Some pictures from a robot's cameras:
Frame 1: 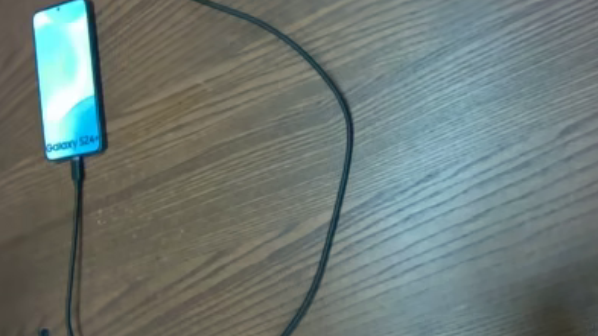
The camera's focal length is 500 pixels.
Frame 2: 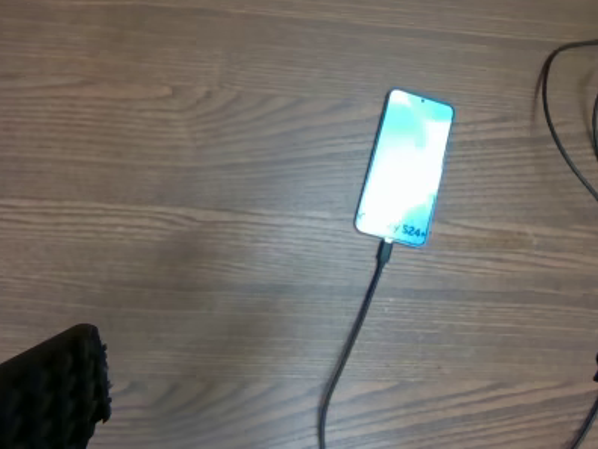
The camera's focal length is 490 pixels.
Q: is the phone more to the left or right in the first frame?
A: left
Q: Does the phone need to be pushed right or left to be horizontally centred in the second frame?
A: left
